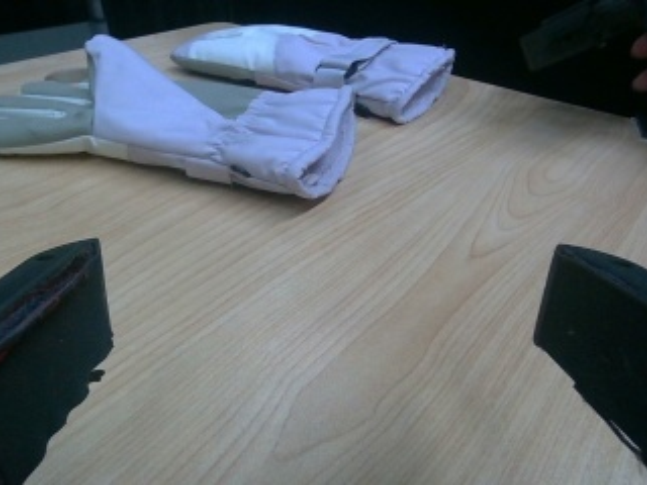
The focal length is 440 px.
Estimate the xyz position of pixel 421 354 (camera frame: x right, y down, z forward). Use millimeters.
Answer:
(35, 41, 163)

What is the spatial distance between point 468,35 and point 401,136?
217 millimetres

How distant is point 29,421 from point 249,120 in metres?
0.217

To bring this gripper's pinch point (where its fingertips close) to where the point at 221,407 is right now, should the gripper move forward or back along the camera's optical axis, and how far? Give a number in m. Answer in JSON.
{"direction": "forward", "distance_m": 0.024}

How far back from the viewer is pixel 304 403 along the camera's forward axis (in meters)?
0.143

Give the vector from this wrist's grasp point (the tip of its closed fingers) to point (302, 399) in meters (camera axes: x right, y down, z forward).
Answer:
(-0.006, 0.044, 0.030)

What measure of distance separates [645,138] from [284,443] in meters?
0.330

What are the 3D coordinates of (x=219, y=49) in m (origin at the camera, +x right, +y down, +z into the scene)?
(-0.091, -0.169, 0.376)

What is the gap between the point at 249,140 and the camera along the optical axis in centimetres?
22.9

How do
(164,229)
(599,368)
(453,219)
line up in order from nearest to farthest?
(599,368) → (164,229) → (453,219)

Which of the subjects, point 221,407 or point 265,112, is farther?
point 265,112

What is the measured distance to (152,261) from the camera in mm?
192

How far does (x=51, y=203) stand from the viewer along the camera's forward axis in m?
0.224

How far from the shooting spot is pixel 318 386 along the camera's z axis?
0.148 meters

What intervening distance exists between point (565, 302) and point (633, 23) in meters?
0.253

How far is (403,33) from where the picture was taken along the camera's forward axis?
19.66 inches

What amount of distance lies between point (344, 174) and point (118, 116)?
0.136 metres

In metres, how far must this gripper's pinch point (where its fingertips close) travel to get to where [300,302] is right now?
0.068

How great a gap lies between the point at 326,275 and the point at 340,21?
460mm

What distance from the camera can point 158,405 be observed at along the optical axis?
5.39 inches

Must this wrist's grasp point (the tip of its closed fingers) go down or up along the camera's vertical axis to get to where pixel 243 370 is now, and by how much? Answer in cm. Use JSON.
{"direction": "down", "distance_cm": 3.7}

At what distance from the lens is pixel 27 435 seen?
5.9 cm

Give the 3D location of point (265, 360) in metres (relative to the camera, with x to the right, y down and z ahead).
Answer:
(-0.021, 0.042, 0.155)

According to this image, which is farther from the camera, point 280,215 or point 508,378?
point 280,215

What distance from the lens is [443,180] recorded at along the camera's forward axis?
0.875ft

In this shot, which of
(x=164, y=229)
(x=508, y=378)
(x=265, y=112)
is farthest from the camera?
(x=265, y=112)
